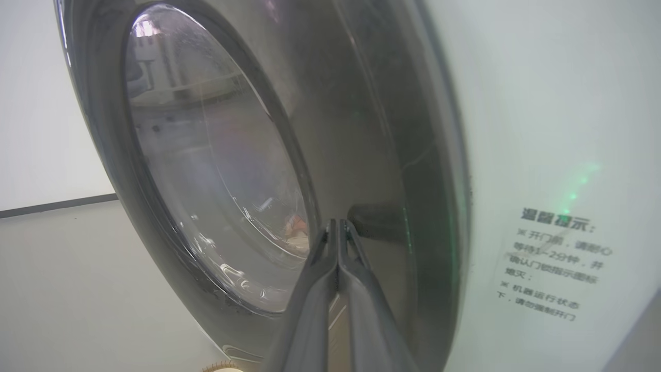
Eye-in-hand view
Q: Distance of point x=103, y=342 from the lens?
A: 24.4 inches
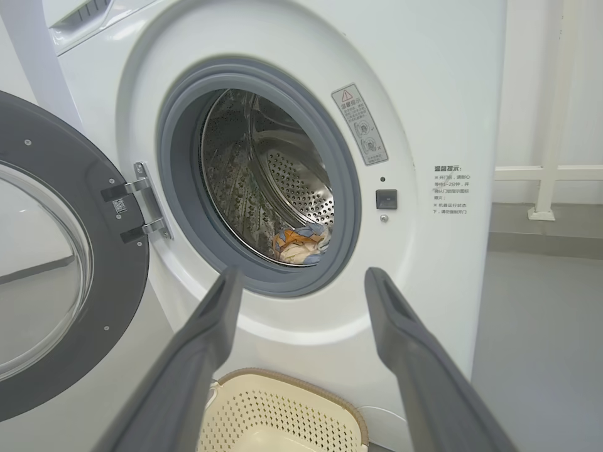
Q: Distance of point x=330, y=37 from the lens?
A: 11.4 inches
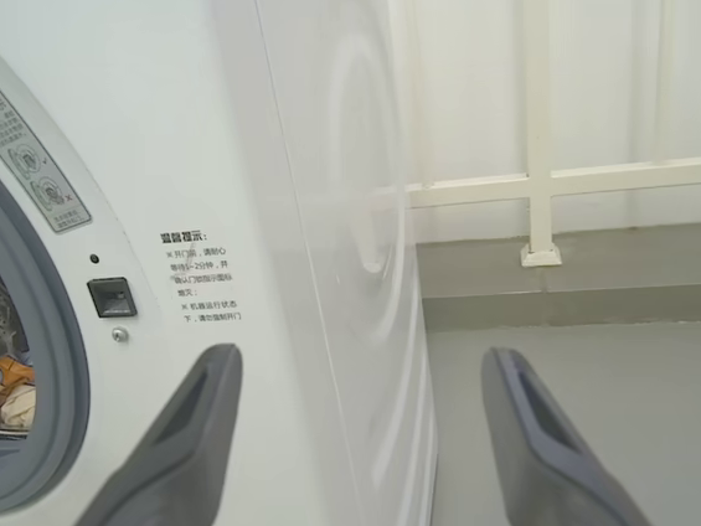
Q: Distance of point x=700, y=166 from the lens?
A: 41.8 inches
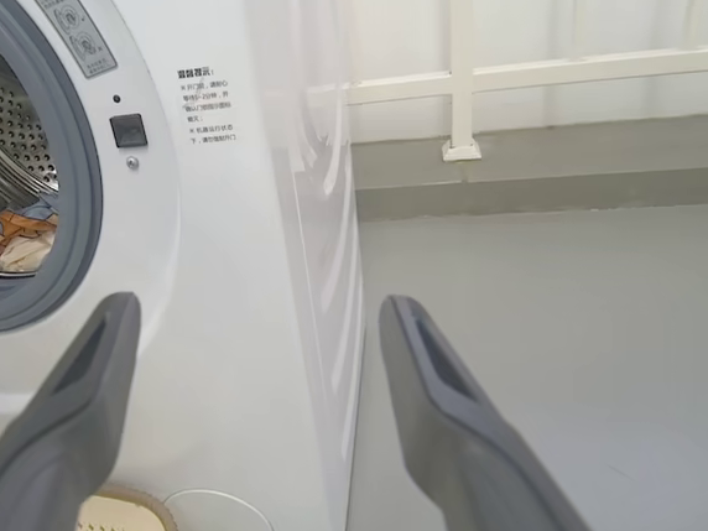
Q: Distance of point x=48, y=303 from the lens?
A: 17.8 inches
